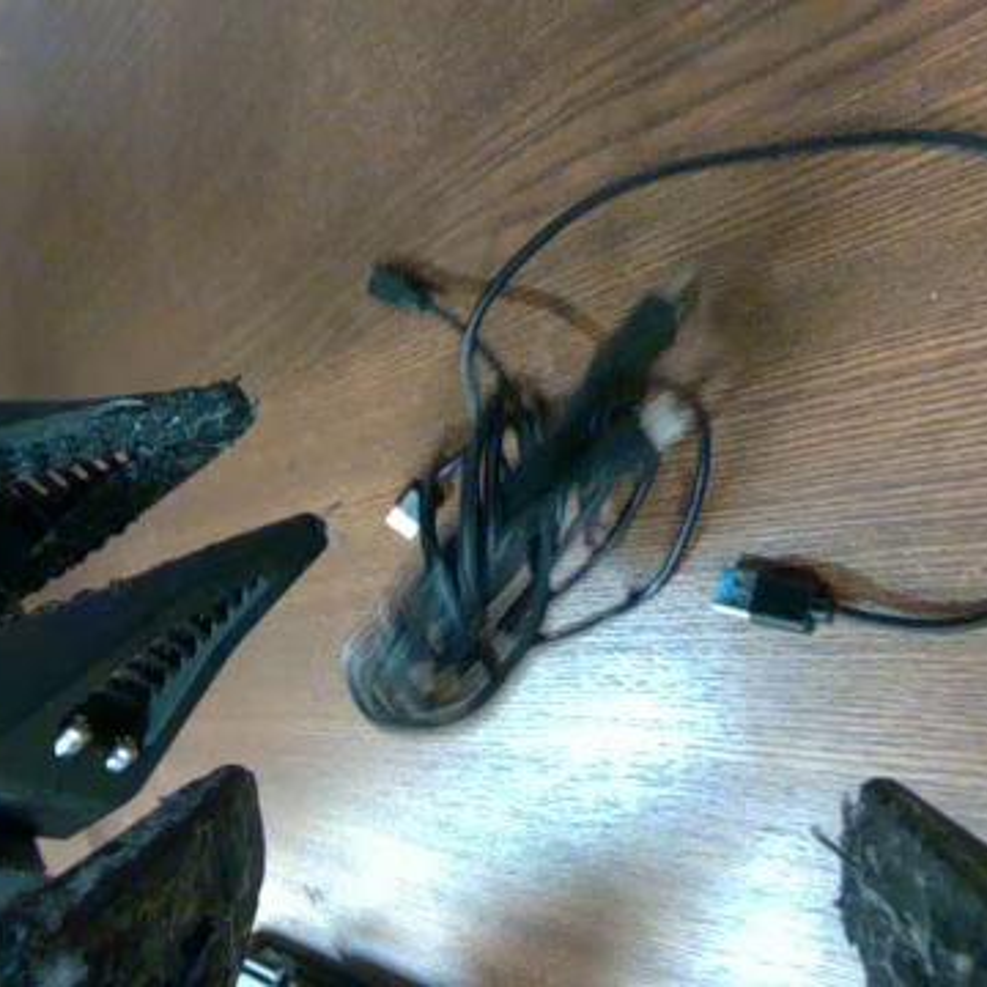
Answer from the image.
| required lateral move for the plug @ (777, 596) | right |
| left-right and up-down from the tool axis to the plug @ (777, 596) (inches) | right by 2.3 / down by 2.2 |
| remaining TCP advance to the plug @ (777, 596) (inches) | 5.4 |
